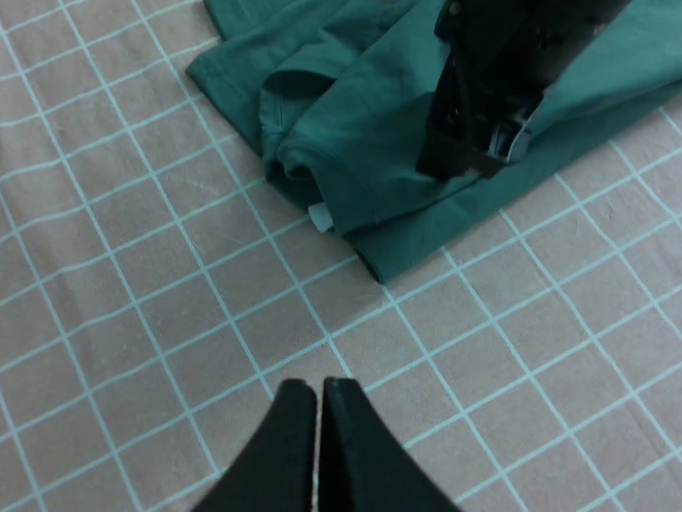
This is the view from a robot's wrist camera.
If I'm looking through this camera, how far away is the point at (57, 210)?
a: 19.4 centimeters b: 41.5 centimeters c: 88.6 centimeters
b
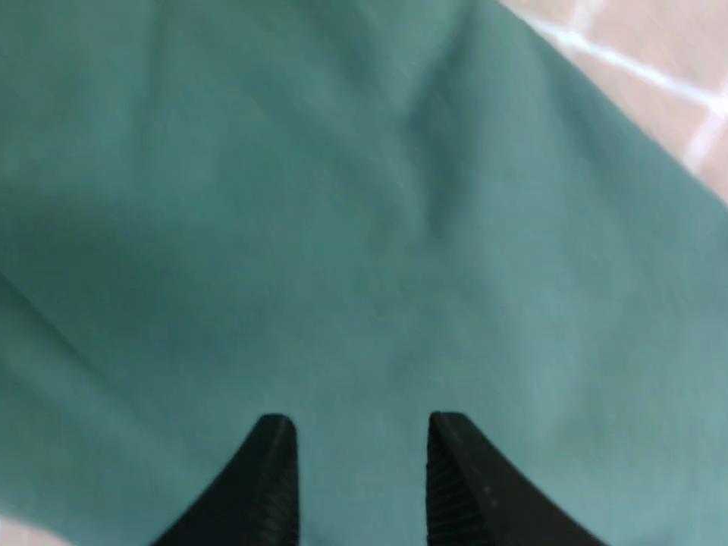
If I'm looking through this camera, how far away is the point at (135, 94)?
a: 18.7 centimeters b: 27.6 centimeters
a
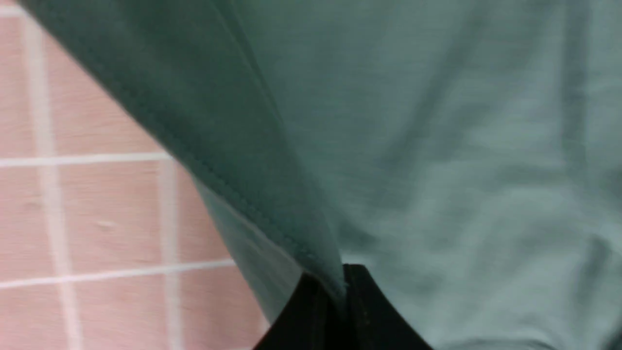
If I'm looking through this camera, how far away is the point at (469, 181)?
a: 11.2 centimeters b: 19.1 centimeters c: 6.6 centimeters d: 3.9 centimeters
b
